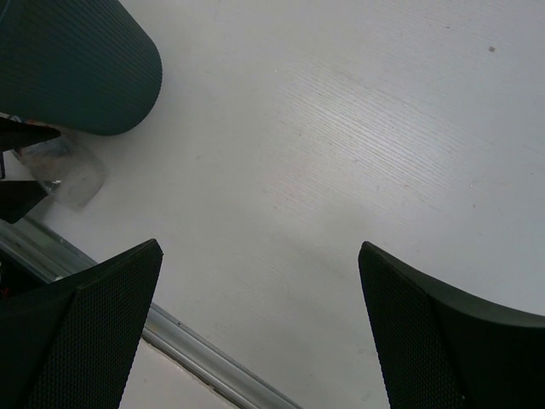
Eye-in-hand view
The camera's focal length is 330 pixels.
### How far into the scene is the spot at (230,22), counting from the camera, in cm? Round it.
roughly 44 centimetres

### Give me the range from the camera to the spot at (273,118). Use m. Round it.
roughly 0.42 metres

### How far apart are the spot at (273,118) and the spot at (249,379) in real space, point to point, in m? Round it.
roughly 0.33 metres

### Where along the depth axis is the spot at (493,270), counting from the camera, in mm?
roughly 365 millimetres

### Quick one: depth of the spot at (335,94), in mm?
roughly 406 millimetres

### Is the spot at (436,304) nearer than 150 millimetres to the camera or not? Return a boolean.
true

